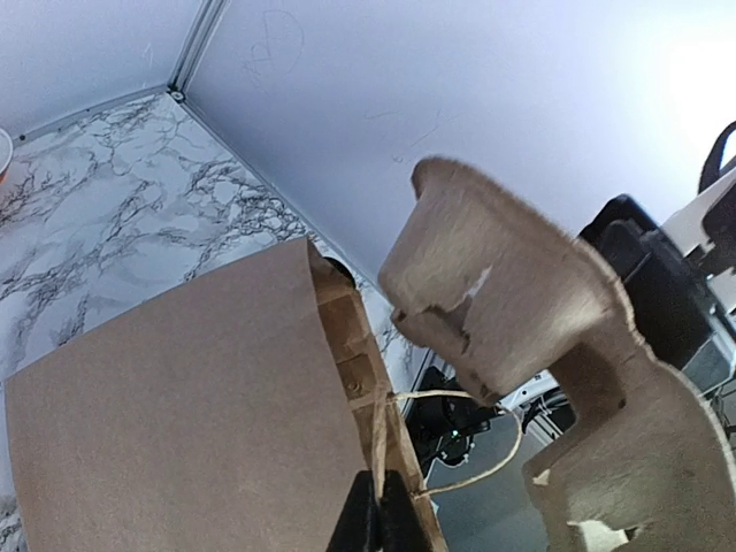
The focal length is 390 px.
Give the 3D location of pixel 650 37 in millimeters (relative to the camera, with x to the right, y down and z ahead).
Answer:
(369, -330, 358)

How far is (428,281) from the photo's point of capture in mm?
127

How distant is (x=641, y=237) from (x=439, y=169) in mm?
88

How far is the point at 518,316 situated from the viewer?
4.30 inches

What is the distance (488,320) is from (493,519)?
25.27 inches

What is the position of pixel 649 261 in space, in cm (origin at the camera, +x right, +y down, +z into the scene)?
(11.0, -0.9, 13.0)

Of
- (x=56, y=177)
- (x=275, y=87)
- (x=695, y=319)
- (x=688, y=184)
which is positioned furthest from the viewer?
(x=275, y=87)

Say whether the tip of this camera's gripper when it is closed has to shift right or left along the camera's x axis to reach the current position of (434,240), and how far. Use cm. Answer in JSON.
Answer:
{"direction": "right", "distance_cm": 1.8}

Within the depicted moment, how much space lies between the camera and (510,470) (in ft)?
2.176

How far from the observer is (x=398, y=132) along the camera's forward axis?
582 millimetres

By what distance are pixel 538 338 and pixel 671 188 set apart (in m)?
0.551

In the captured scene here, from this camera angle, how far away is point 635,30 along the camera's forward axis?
1.188ft

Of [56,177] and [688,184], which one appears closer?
[56,177]

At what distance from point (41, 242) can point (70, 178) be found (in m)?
0.113

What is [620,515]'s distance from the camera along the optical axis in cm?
8.1

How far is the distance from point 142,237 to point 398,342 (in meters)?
0.436

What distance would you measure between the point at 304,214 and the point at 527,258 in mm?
605

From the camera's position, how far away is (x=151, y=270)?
1.459 feet

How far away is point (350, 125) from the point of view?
1.978 feet

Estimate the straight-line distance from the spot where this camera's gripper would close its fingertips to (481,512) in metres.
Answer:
0.613

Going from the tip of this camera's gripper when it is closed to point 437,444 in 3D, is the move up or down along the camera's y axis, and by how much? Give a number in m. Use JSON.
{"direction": "down", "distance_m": 0.202}

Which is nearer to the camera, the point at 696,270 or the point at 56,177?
the point at 696,270

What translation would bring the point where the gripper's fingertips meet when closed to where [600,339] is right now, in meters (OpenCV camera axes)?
(0.068, -0.036, 0.011)

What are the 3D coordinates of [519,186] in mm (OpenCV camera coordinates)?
(221, -148, 556)

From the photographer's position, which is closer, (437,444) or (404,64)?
(404,64)

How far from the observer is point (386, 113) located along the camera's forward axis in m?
0.570

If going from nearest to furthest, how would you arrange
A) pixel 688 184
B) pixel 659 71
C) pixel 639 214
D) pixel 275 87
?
1. pixel 639 214
2. pixel 659 71
3. pixel 688 184
4. pixel 275 87
